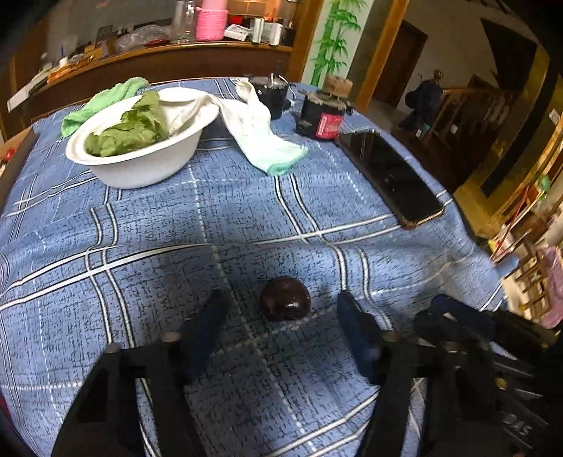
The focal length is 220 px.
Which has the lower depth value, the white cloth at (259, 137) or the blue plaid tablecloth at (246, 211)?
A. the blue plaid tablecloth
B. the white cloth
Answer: A.
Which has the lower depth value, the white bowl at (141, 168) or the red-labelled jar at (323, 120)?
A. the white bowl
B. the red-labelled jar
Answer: A.
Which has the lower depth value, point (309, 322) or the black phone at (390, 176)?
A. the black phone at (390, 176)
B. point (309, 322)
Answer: B.
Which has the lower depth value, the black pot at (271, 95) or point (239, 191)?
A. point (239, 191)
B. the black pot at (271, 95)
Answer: A.
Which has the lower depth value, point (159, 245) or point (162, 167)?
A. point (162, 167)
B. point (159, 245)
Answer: B.
